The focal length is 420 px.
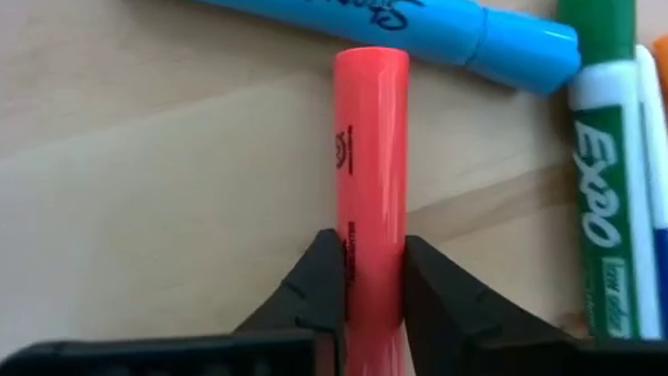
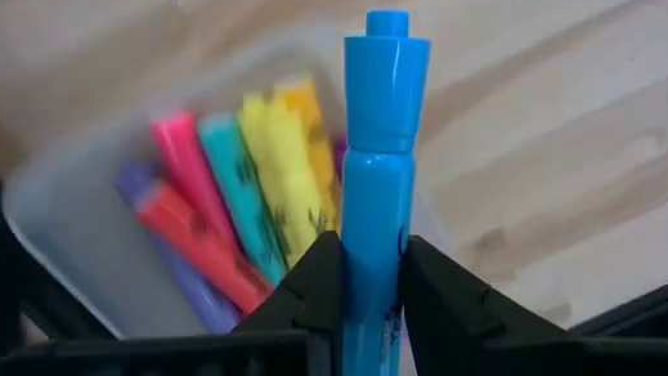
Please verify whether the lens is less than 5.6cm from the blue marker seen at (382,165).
Nope
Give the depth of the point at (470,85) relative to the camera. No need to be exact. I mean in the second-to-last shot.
11cm
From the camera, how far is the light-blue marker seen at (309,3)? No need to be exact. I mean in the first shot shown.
9cm
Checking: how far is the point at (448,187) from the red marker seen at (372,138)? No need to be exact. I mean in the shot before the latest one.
3cm
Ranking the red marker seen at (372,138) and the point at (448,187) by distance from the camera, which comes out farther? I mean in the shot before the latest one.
The point at (448,187)
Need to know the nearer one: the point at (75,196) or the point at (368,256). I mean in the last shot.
The point at (368,256)
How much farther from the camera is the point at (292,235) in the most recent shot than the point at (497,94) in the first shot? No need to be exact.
8cm
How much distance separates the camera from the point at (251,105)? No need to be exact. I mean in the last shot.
18cm
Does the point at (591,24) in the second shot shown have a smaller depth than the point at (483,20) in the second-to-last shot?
Nope
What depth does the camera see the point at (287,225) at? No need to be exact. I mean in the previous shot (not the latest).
11cm
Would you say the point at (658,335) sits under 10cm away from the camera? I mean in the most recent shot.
Nope
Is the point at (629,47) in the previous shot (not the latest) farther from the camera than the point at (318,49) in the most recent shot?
Nope
